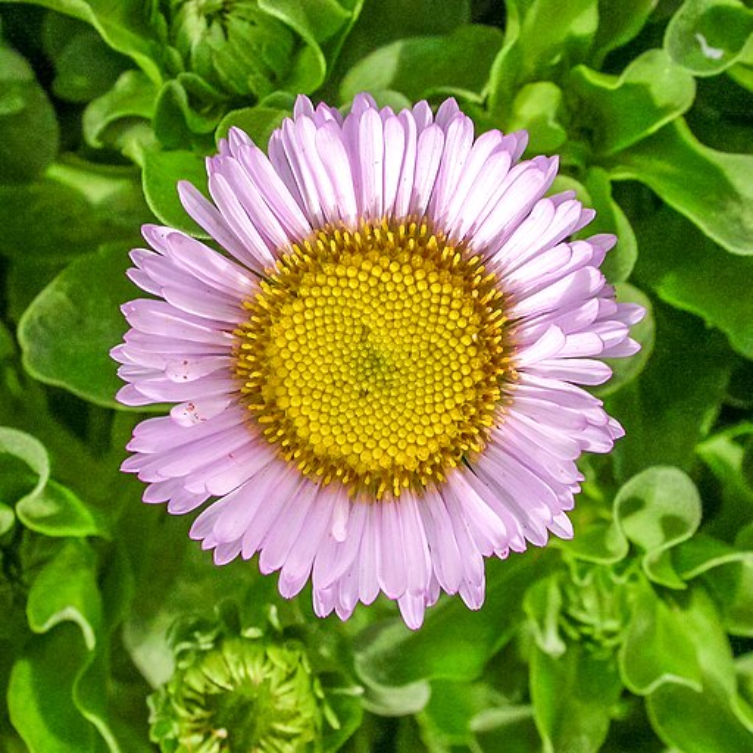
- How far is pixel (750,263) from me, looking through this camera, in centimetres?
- 13.7 cm
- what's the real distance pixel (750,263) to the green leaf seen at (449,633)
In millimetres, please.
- 38 mm
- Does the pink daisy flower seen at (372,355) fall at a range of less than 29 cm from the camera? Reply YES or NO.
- YES
